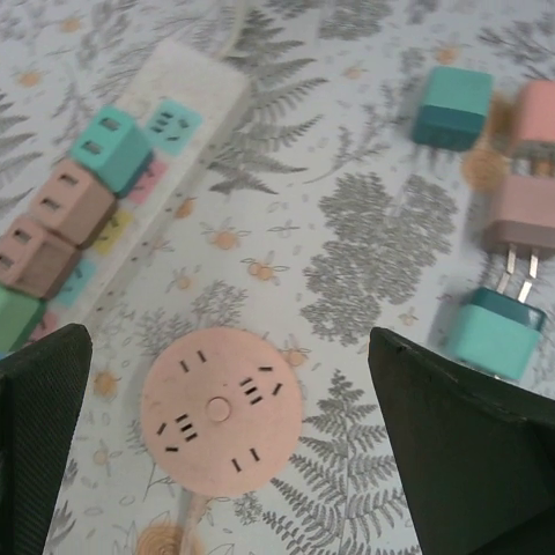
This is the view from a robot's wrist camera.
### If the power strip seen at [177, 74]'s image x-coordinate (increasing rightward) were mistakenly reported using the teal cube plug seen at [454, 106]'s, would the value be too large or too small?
Too large

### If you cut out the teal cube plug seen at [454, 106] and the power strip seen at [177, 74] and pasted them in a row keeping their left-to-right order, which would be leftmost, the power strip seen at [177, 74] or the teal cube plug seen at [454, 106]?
The power strip

